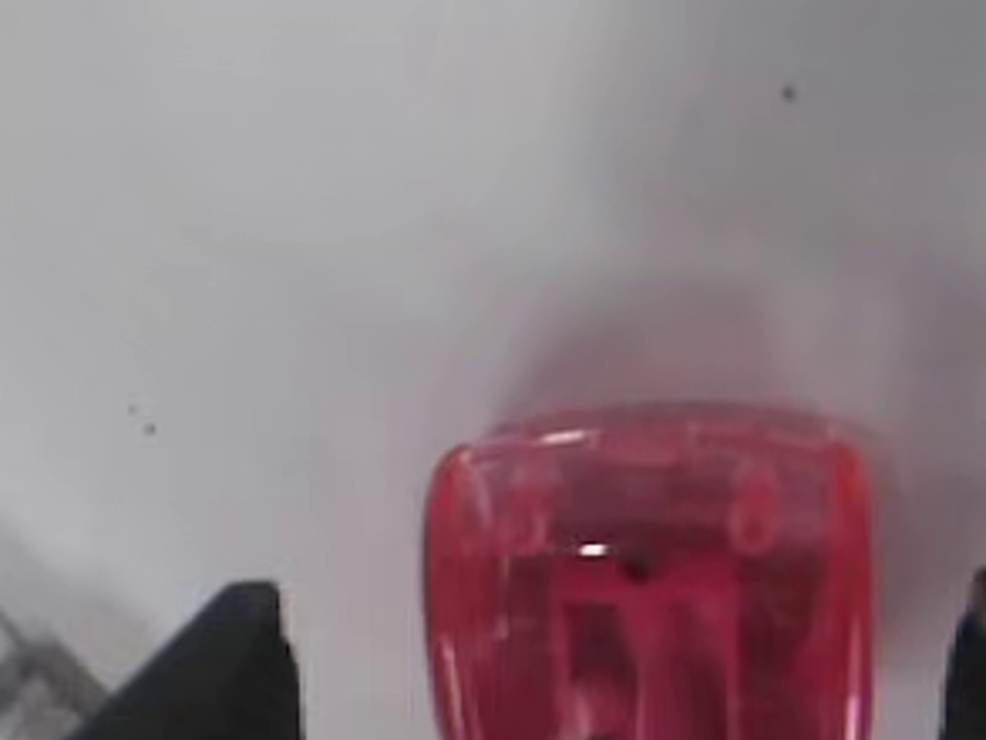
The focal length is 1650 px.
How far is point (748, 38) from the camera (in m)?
0.130
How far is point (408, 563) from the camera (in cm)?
15.1
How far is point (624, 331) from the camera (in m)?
0.140
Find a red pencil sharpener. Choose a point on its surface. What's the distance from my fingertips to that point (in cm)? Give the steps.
Where the fingertips would meet: at (610, 622), depth: about 12.1 cm
Red pencil sharpener: at (644, 573), depth: about 13.1 cm
Forward = object depth - fingertip depth = 13.1 - 12.1 = 1.0 cm
Right of the fingertips: about 0.3 cm
Down from the fingertips: about -0.2 cm
Distance = sqrt(forward^2 + right^2 + down^2) = sqrt(1.0^2 + 0.3^2 + (-0.2)^2) = 1.1 cm
